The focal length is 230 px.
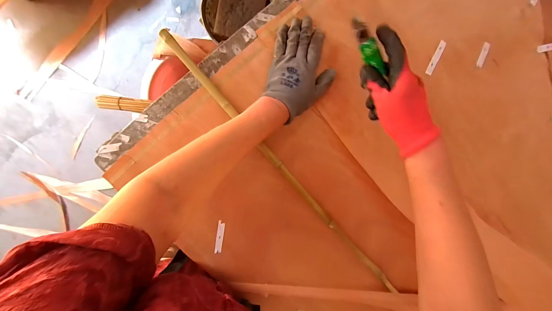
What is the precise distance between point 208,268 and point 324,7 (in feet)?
1.852

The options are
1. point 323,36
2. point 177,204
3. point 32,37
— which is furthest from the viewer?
point 32,37

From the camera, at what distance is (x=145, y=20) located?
1.067m

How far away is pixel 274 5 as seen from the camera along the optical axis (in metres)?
0.426

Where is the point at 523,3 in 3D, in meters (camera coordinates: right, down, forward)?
(0.498, -0.304, 0.471)

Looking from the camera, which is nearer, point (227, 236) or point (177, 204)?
point (177, 204)

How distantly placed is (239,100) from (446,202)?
35.5cm

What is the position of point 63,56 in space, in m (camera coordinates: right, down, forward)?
(-0.961, -0.447, 1.057)

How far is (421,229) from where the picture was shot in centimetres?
31.6

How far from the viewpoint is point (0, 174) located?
1.126 metres

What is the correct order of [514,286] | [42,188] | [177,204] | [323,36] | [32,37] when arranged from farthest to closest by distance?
[42,188] → [32,37] → [514,286] → [323,36] → [177,204]

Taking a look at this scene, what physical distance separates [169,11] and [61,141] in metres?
0.810

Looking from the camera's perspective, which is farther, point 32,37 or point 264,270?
point 32,37

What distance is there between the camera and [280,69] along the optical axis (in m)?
0.410

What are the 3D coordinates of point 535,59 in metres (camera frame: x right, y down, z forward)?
(0.535, -0.198, 0.484)

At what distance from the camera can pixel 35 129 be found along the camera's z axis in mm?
1088

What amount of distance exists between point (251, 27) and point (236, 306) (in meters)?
0.442

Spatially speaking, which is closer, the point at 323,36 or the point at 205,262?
the point at 323,36

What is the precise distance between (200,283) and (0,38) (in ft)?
4.712

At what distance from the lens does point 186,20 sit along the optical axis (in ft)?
3.648

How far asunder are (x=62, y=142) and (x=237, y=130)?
48.61 inches

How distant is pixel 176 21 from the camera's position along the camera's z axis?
1.095 m

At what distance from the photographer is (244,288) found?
0.503 meters
